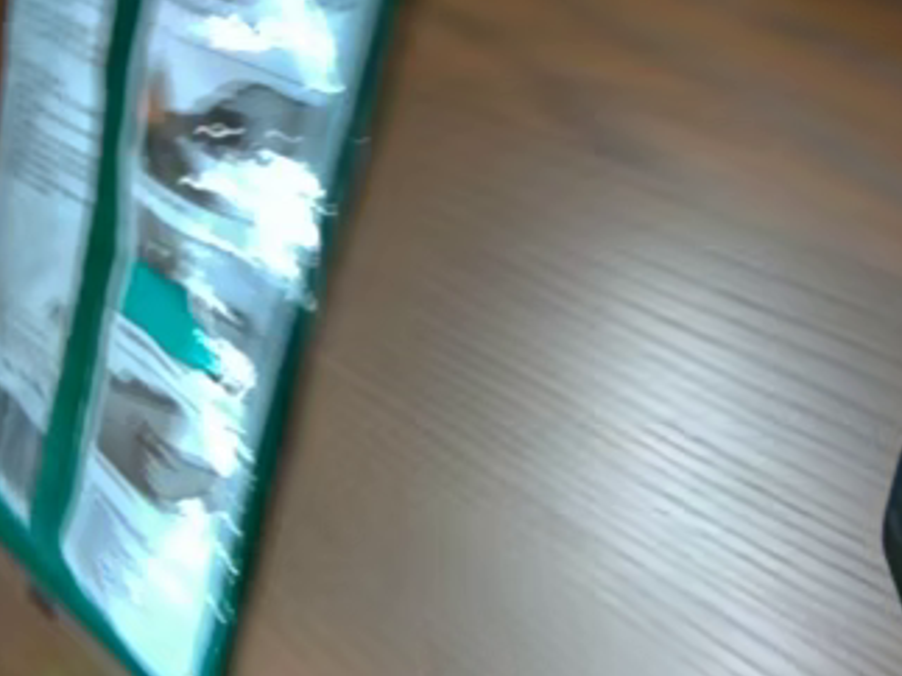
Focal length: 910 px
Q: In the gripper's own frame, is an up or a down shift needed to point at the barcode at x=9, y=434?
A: down
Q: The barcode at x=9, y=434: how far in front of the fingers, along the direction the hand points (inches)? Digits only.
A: 6.9
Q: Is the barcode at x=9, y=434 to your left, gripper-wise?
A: yes
